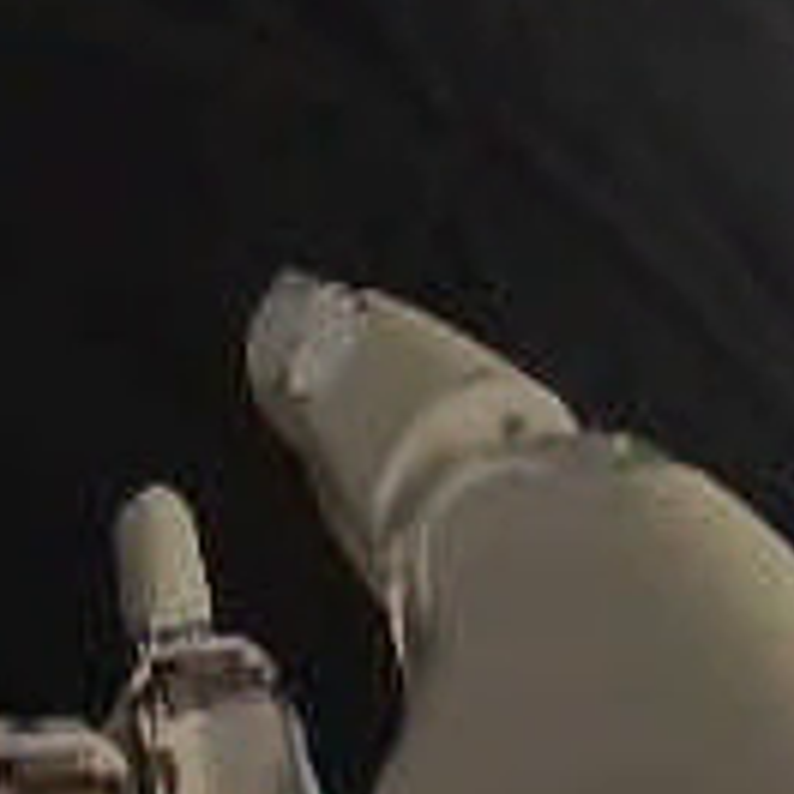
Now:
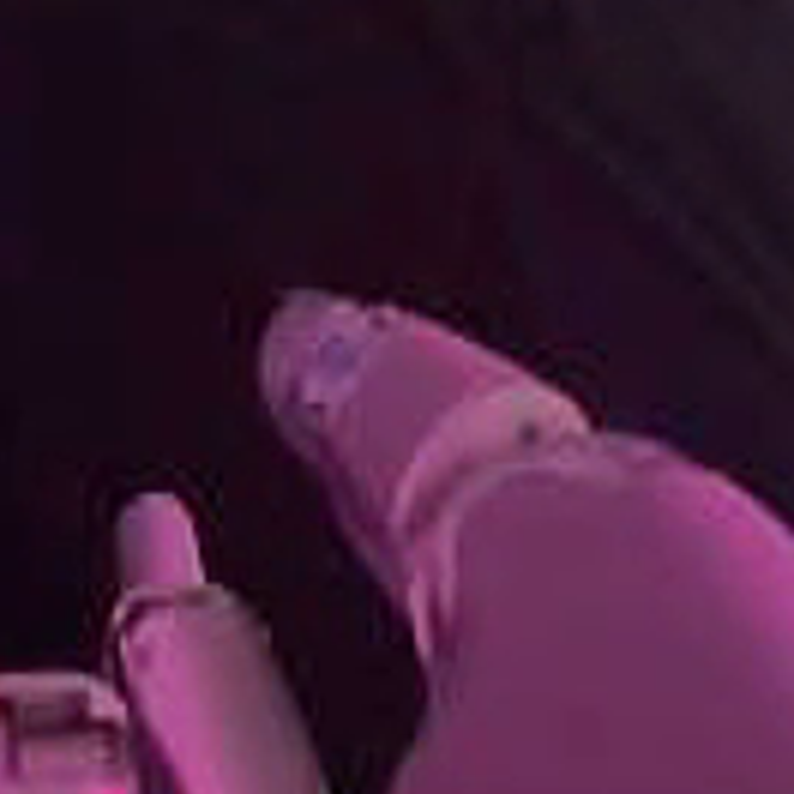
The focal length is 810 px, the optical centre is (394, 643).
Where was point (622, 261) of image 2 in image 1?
[583, 278]
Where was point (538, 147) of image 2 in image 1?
[497, 163]
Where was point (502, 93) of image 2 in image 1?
[460, 108]
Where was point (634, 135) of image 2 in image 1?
[597, 148]
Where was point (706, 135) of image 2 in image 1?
[671, 147]
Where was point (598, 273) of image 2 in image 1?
[558, 291]
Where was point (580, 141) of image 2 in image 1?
[541, 156]
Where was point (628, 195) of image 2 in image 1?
[590, 210]
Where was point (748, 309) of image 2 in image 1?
[714, 324]
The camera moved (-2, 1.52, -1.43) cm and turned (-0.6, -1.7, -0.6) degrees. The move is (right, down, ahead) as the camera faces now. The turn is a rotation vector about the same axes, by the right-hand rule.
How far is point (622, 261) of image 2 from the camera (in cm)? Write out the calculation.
In image 1: (583, 278)
Lens distortion: too large to triangulate
Depth ≈ 91.7 cm
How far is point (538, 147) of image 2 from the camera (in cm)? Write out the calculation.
In image 1: (497, 163)
Lens distortion: too large to triangulate
Depth ≈ 89.1 cm
